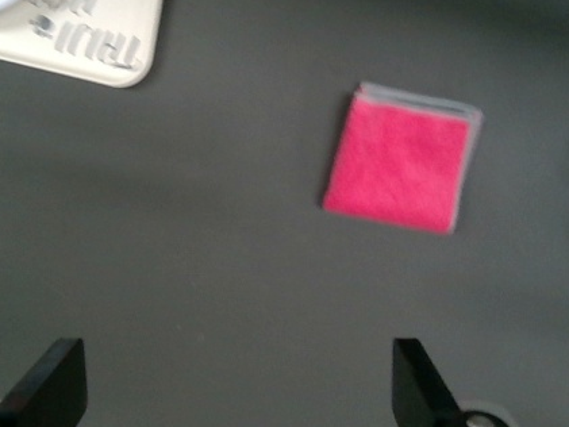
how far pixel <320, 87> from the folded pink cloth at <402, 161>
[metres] Best guess: 0.100 metres.
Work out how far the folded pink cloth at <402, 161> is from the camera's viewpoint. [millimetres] It's about 477 millimetres away.
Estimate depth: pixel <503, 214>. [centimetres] Somewhere near 50.8 centimetres.
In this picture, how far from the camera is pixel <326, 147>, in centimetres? 49.3 centimetres or so.
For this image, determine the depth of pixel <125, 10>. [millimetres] About 456 millimetres from the camera.
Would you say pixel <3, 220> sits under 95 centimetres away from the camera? Yes.
